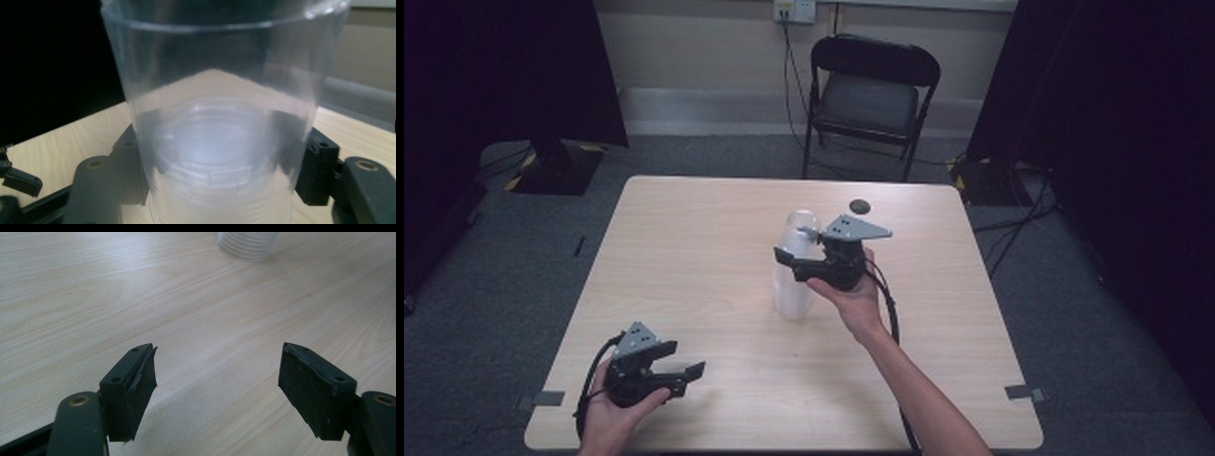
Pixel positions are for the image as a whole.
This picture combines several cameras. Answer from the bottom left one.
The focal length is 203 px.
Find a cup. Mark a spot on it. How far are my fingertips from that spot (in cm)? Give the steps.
Where the fingertips would meet: at (216, 355), depth ~ 11.2 cm
Cup: at (247, 243), depth ~ 22.3 cm
Ahead = object depth - fingertip depth = 22.3 - 11.2 = 11.1 cm
Right of the fingertips ~ 4.6 cm
Down from the fingertips ~ -11.8 cm
Total distance = sqrt(ahead**2 + right**2 + down**2) = sqrt(11.1**2 + 4.6**2 + (-11.8)**2) = 16.8 cm
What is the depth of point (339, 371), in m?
0.073
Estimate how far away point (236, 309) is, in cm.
19.3
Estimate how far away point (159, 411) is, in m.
0.130
